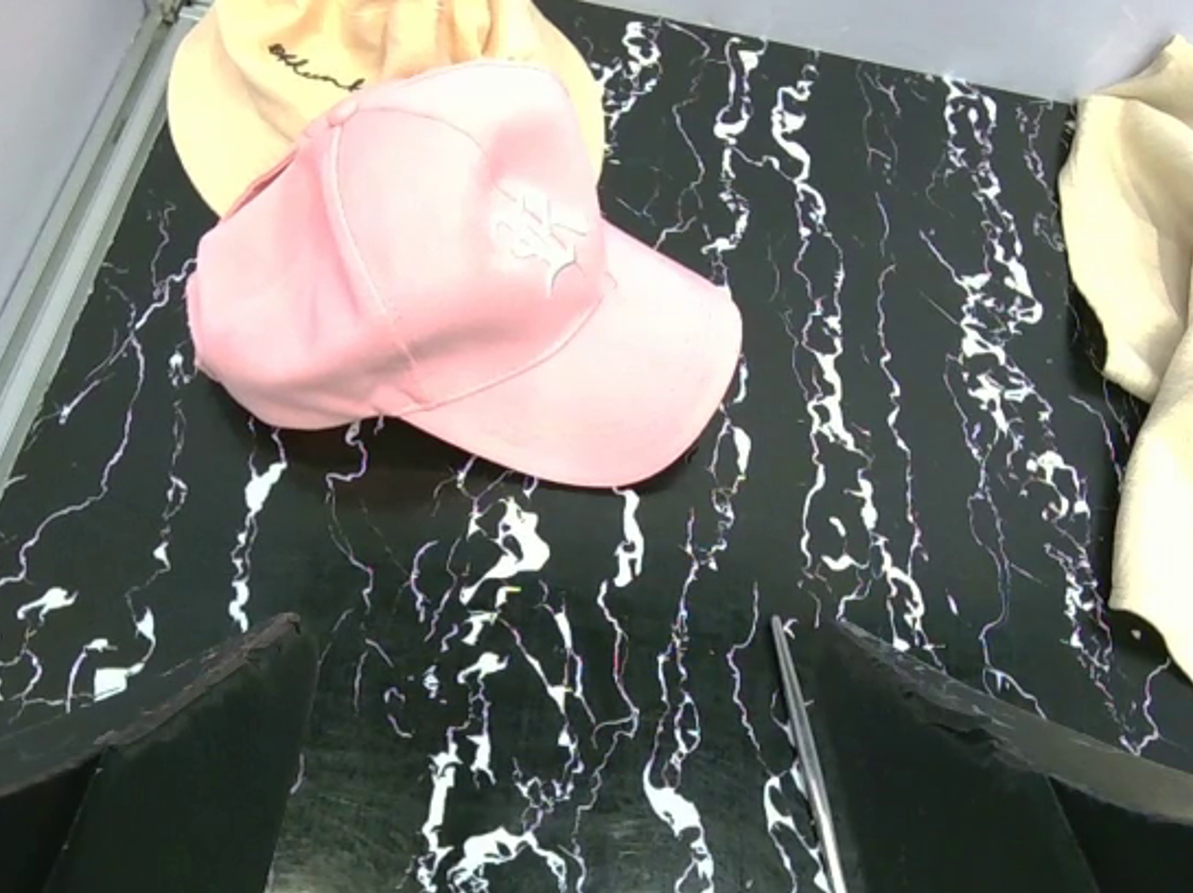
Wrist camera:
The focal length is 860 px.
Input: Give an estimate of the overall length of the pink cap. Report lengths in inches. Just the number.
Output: 9.9
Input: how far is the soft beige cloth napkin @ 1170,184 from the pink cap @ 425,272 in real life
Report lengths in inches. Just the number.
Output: 20.3
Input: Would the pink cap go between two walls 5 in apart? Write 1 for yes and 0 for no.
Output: 0
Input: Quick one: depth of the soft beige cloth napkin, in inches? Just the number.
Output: 22.0
